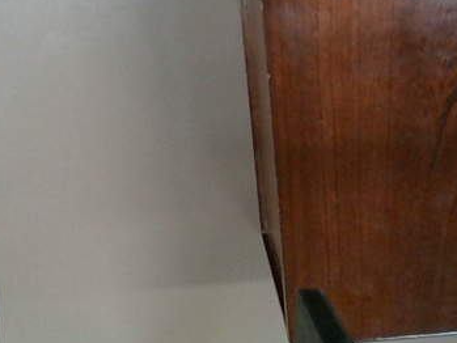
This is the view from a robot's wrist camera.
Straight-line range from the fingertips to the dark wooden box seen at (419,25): 29.7 cm.
